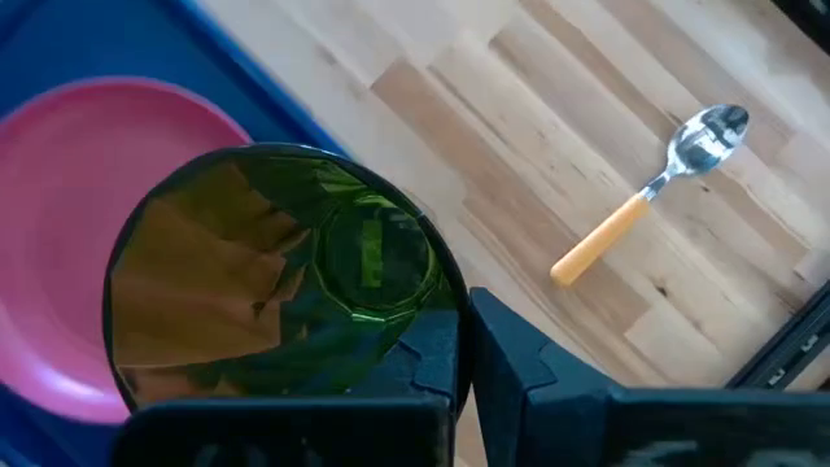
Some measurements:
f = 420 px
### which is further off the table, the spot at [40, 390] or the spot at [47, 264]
The spot at [40, 390]

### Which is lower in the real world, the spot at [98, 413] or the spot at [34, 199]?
The spot at [34, 199]

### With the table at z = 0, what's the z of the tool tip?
234 mm

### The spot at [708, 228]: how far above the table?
0 mm

